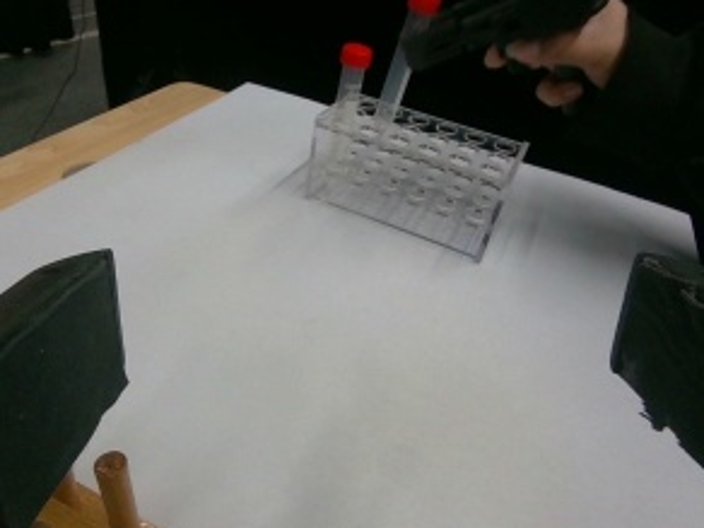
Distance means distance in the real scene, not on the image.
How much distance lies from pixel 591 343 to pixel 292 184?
0.266 m

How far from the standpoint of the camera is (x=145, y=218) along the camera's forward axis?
0.388 metres

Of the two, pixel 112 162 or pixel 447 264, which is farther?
pixel 112 162

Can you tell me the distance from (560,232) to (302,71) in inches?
36.75

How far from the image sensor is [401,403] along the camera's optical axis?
29.4cm

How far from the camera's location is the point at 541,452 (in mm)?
285

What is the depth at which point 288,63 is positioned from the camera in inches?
49.29

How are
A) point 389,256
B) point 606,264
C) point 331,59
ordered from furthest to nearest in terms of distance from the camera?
point 331,59, point 606,264, point 389,256

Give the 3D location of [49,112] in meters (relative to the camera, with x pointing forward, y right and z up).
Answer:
(1.809, -1.095, 0.550)

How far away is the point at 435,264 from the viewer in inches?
15.77

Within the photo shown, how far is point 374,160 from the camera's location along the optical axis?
416 millimetres

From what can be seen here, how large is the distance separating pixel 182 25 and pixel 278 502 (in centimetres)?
146.5

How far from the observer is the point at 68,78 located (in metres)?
2.032

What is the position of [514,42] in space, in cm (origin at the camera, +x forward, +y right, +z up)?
(35.0, 10.7, 14.7)

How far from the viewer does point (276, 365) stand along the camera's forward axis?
0.300 meters

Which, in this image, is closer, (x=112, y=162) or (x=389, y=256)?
(x=389, y=256)

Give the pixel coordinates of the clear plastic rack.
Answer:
(415,174)

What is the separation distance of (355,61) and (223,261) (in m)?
0.172

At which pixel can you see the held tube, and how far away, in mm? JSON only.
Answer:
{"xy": [408, 39], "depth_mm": 375}
